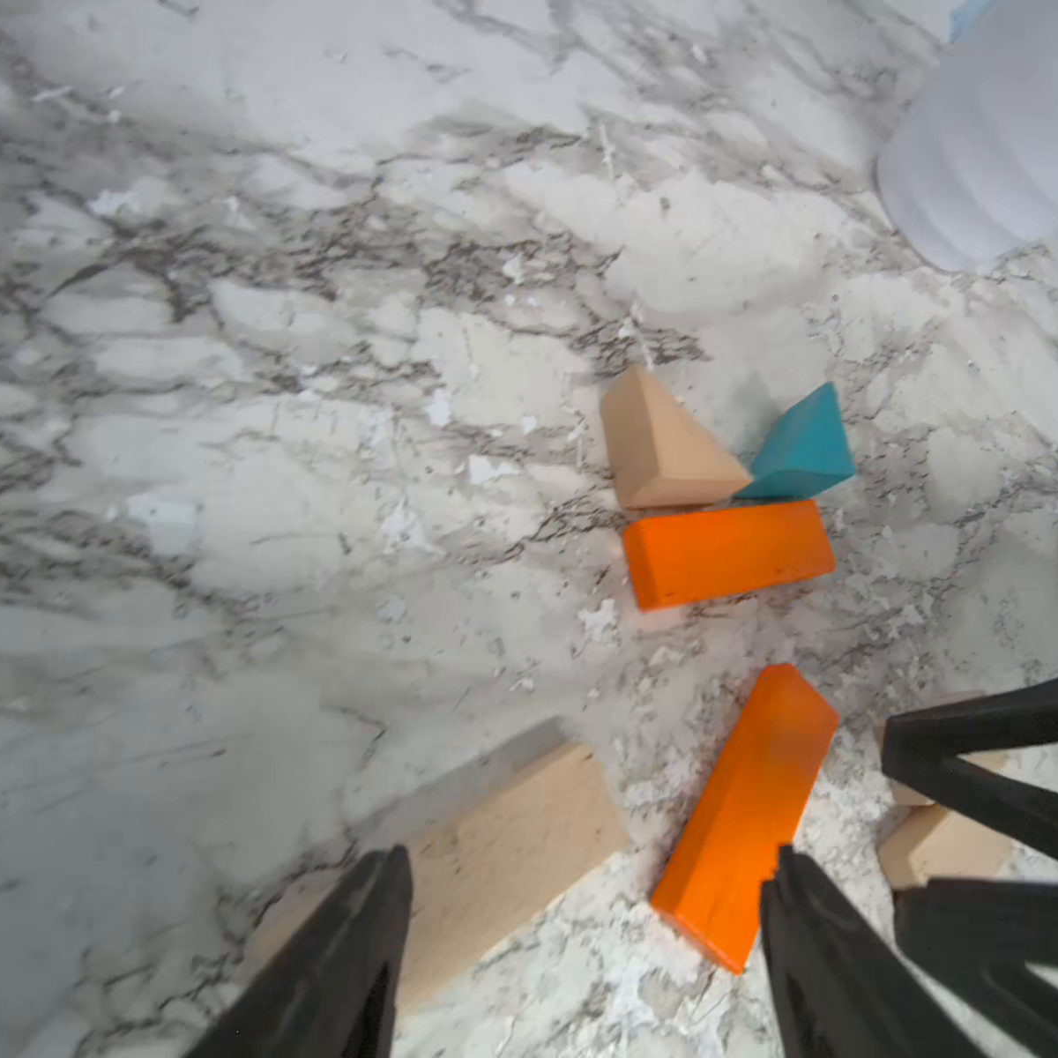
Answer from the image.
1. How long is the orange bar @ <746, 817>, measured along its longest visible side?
8.8 cm
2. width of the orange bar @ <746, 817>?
3.3 cm
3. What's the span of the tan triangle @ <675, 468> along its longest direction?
5.0 cm
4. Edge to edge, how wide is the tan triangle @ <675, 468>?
3.6 cm
